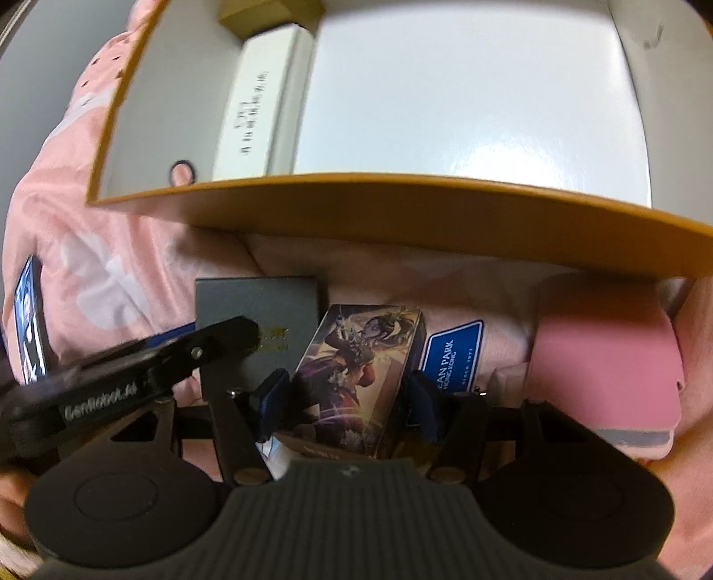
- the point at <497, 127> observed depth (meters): 0.156
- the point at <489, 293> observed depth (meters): 0.166
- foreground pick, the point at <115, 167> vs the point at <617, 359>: point at <617, 359>
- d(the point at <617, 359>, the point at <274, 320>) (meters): 0.170
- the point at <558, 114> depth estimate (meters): 0.141
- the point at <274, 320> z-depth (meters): 0.179
